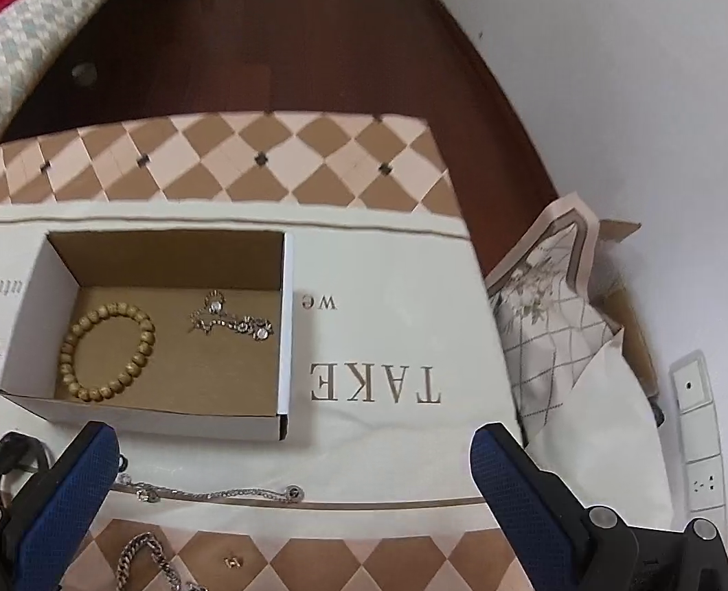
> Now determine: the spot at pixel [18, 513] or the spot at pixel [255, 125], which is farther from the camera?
The spot at pixel [255, 125]
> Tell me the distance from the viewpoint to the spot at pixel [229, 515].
23.5cm
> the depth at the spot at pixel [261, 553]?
22.8cm
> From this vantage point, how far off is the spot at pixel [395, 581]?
23.3cm
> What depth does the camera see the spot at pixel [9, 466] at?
19.8cm
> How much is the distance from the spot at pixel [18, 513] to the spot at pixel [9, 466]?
23.9cm
